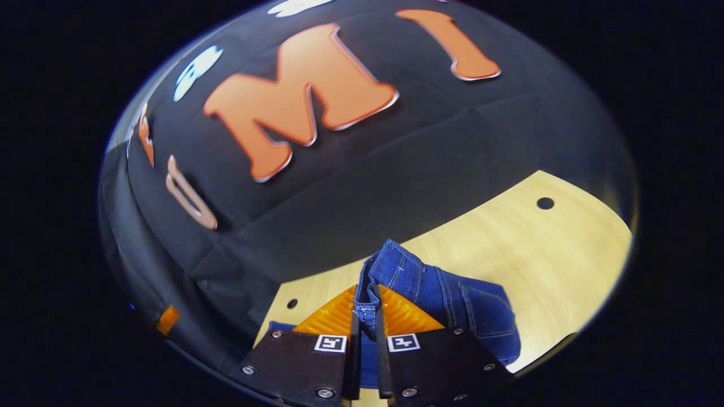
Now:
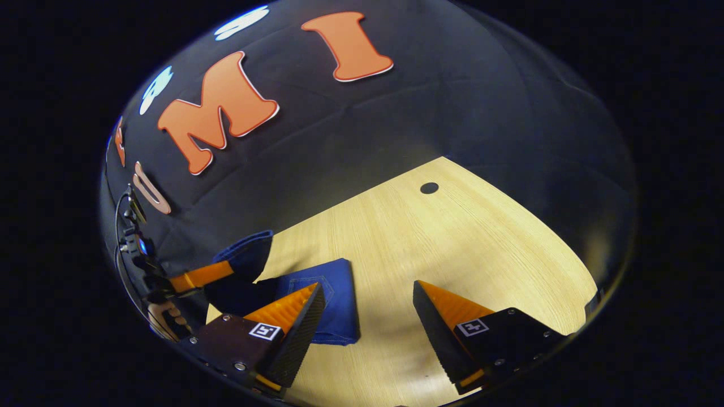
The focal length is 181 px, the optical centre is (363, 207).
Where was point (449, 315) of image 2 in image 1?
on the gripper
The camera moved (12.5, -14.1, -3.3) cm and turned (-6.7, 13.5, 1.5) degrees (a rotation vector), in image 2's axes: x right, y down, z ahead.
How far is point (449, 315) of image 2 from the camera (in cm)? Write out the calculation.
Same point in image 1: it moves with the camera, so can't triangulate
Depth ~ 8.3 cm
